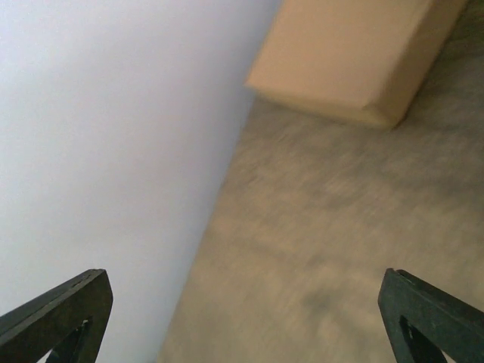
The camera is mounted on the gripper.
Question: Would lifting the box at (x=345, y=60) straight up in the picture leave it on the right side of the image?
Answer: Yes

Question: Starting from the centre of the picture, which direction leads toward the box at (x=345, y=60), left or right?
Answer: Right

